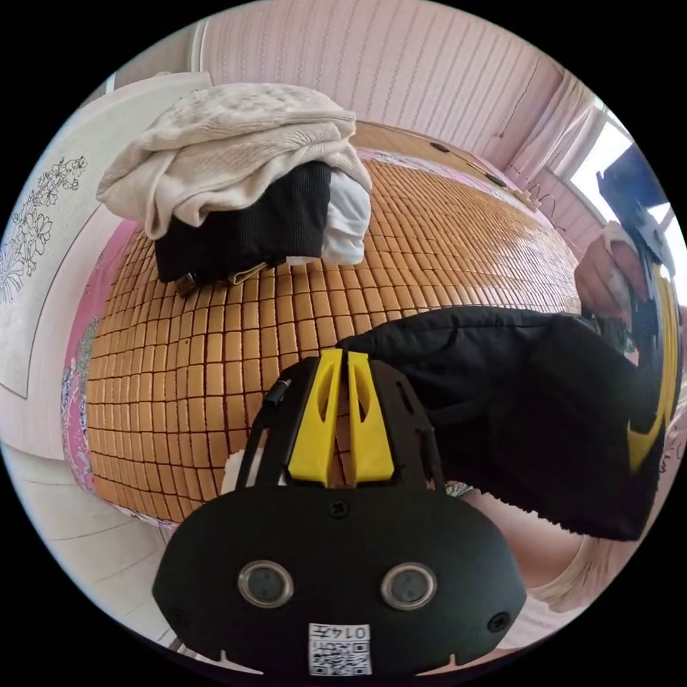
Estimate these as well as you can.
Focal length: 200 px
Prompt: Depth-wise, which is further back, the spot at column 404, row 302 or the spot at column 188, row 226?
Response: My answer is the spot at column 404, row 302.

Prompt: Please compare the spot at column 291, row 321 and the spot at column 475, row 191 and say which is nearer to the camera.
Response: Going with the spot at column 291, row 321.

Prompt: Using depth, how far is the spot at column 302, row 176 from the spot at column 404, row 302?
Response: The distance is about 187 mm.

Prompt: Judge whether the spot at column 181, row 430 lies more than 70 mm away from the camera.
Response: yes

